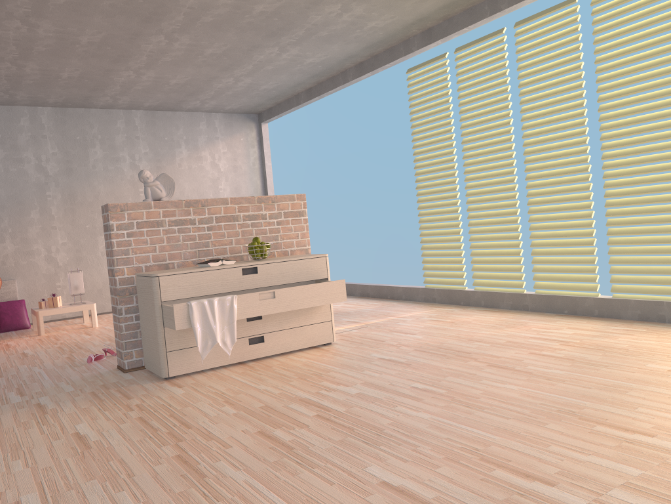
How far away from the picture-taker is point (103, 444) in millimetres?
2325

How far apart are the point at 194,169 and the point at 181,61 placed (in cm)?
233

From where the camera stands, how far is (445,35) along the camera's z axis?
500 cm

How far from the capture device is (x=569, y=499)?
1.55m

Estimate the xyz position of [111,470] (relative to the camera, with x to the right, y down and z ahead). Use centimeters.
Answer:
(-79, 77, 205)

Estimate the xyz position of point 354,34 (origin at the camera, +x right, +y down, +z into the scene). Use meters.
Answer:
(0.17, -1.92, 5.14)

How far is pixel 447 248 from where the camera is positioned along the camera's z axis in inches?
207

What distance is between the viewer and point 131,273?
365 cm

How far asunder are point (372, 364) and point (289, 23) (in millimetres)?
2943

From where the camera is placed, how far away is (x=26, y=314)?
6.29 metres

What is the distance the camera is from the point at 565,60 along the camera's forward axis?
4.11 meters

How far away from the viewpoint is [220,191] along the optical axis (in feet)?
25.7

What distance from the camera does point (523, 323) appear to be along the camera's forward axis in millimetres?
4079

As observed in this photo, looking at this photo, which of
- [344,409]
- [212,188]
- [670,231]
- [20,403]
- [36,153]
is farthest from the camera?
[212,188]

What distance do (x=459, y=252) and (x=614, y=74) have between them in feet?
6.32

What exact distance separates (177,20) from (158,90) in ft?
7.00

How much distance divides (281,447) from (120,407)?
44.1 inches

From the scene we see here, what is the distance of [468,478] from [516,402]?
743 mm

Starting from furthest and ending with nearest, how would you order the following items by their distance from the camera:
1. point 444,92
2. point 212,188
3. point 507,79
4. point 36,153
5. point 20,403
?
point 212,188
point 36,153
point 444,92
point 507,79
point 20,403

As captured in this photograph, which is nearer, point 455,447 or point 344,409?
point 455,447

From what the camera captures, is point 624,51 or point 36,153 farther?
point 36,153

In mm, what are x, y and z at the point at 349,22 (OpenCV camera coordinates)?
(117, -1904, 4832)

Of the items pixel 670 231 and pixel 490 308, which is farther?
pixel 490 308
